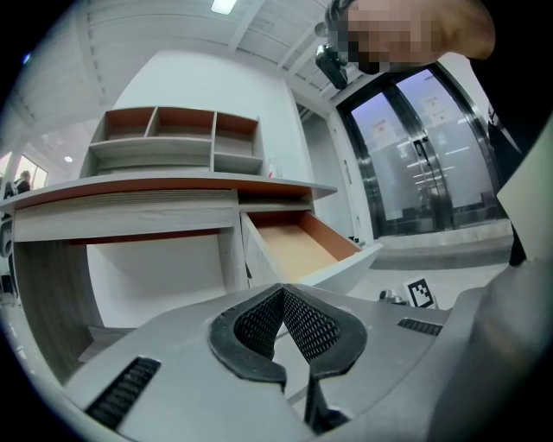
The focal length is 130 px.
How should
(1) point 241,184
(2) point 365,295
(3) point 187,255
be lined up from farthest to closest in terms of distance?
1. (2) point 365,295
2. (3) point 187,255
3. (1) point 241,184

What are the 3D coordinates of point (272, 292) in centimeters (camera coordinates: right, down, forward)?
(-0.4, 5.5, 9.4)

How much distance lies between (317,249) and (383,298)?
0.171m

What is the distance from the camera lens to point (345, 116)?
170.2 centimetres

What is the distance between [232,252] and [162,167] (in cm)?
58.3

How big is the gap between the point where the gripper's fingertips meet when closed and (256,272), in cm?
9.2

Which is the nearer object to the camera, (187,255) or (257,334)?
(257,334)

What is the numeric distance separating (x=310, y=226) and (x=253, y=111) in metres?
0.969

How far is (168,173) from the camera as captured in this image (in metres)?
0.150

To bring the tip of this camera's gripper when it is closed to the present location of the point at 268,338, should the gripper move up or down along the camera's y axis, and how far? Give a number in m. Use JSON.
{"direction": "down", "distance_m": 0.035}

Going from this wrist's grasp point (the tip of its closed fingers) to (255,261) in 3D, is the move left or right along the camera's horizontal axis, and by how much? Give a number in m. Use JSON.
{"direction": "left", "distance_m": 0.042}

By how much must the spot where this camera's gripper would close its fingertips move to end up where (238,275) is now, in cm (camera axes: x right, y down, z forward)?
(-8.5, 5.5, 13.0)

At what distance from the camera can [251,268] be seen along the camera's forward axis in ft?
0.666

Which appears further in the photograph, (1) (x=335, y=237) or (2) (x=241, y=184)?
(1) (x=335, y=237)

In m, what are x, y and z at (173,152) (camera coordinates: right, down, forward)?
(-0.493, -0.323, 0.473)

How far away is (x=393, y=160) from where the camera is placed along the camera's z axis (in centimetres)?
131.6

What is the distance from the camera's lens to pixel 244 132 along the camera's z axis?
70.5 centimetres

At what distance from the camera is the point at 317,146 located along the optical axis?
2.046 m

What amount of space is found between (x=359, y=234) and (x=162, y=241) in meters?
1.835

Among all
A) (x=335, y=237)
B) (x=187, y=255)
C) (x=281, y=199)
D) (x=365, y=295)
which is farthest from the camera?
(x=365, y=295)

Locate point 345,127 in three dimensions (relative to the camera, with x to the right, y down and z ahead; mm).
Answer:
(1051, -1478, 1666)

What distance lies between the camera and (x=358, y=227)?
150.3cm

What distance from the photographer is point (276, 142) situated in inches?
33.57

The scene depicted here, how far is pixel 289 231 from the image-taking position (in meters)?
0.332

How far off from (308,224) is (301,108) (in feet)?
8.245

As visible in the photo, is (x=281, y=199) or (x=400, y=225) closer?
(x=281, y=199)

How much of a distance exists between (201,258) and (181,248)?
0.299 ft
